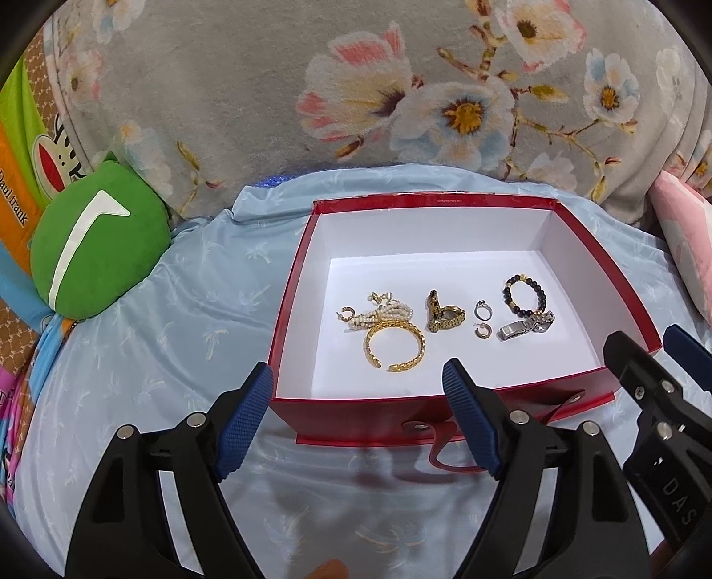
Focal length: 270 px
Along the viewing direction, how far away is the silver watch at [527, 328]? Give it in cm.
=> Looks like 25.3 centimeters.
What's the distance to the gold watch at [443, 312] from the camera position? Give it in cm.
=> I'd say 27.8 centimeters.
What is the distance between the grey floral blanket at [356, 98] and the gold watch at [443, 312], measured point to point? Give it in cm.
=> Roughly 32.7 centimeters in a straight line.
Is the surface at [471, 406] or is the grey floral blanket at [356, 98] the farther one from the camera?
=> The grey floral blanket at [356, 98], it's more distant.
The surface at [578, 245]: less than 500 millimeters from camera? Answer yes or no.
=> yes
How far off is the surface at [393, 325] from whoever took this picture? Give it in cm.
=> It's about 28.4 centimeters away.
